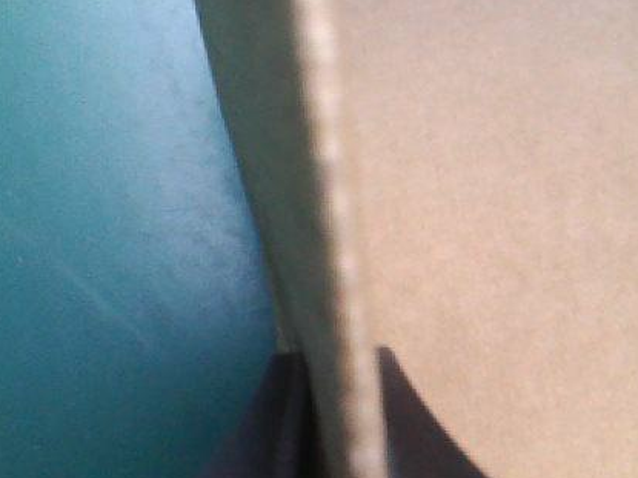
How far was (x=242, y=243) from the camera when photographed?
0.193m

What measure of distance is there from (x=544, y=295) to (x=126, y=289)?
0.345 ft

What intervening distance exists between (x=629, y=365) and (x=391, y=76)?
97 mm

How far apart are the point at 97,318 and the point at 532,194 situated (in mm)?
113

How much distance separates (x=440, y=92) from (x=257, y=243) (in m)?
0.060

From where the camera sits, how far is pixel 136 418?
0.187 meters

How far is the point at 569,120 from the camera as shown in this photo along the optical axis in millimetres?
196

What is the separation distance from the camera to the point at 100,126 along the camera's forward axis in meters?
0.192

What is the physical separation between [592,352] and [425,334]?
0.046m

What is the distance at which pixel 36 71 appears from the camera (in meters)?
0.192

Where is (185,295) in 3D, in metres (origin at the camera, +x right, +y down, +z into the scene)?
(-0.033, 0.014, 0.191)

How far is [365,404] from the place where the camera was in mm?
90

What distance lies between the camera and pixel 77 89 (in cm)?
19.2

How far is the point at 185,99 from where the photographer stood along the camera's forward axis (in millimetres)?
195

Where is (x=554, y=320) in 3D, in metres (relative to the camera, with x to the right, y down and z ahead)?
(0.060, 0.021, 0.195)

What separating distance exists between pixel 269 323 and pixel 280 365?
83 mm

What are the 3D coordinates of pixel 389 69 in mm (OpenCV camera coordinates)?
(18, -42, 189)

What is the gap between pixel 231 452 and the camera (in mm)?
87
